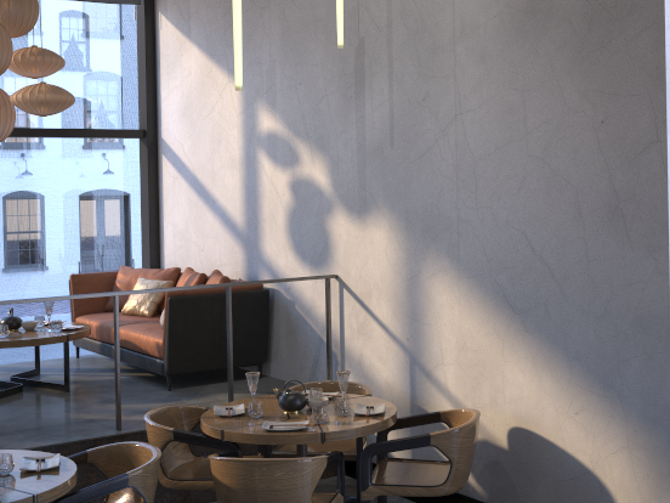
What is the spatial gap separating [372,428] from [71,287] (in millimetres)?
4744

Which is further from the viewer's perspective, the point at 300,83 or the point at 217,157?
the point at 217,157

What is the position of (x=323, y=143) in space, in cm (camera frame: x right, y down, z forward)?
(-8, -77, 770)

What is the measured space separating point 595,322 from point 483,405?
3.56 ft

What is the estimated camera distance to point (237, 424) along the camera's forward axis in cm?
591

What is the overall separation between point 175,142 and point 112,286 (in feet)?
4.61

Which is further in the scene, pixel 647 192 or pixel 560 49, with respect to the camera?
pixel 560 49

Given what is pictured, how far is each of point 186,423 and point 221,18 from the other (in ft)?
12.6

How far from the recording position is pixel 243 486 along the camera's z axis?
5.18 metres

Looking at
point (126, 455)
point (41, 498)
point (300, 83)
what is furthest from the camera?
point (300, 83)

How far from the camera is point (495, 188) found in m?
6.11

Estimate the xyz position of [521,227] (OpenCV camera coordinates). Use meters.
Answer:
(1.04, -0.13, 5.94)

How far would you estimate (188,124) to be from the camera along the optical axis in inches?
379

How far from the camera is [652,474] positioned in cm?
523

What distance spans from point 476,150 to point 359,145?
1.25 meters

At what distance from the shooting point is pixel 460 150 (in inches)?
251

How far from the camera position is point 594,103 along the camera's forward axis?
17.7 feet

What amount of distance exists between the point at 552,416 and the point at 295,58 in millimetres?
3491

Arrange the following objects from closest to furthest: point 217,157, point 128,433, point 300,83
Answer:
point 128,433, point 300,83, point 217,157

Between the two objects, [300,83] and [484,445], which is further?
[300,83]

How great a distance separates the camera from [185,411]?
21.4 feet

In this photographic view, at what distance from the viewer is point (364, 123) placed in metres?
7.23

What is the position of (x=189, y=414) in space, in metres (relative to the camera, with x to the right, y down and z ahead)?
(-0.85, 0.96, 6.54)
